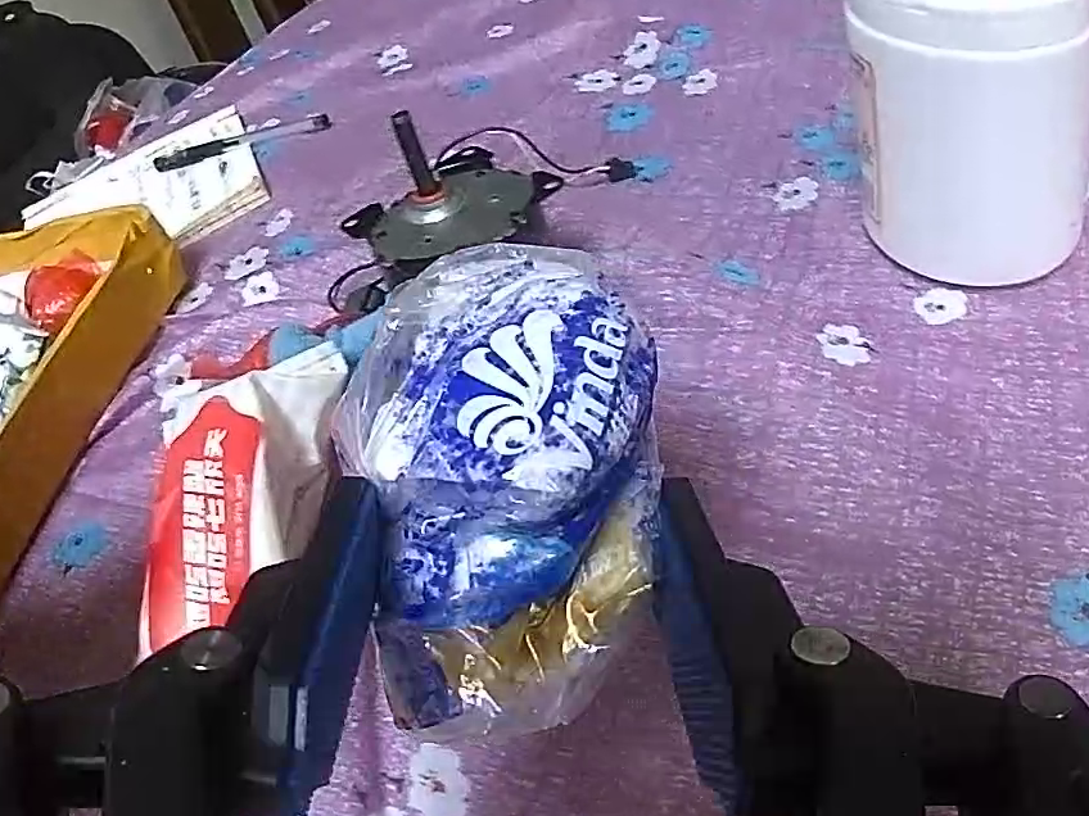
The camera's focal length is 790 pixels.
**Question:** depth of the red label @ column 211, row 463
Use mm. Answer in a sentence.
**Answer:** The depth of the red label @ column 211, row 463 is 206 mm.

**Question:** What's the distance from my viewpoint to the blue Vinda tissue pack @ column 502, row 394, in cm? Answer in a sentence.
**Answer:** The range from the camera to the blue Vinda tissue pack @ column 502, row 394 is 11.3 cm.

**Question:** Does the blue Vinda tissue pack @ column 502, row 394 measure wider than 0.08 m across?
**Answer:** nope

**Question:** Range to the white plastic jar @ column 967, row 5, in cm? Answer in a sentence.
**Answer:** From where the picture was taken, the white plastic jar @ column 967, row 5 is about 17.2 cm away.

